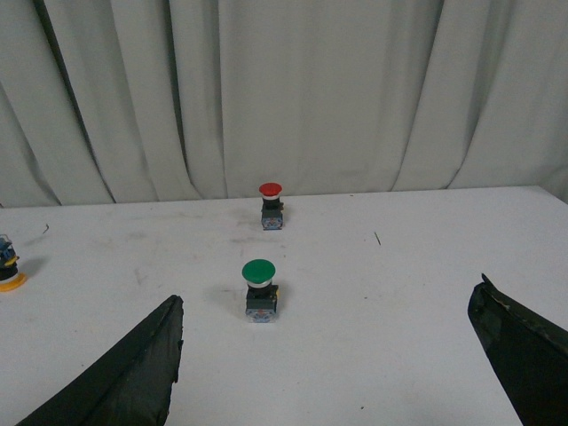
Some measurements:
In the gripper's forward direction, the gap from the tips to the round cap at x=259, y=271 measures 9 inches.
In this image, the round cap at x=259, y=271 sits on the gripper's left.
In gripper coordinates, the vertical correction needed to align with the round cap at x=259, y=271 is 7 inches down.
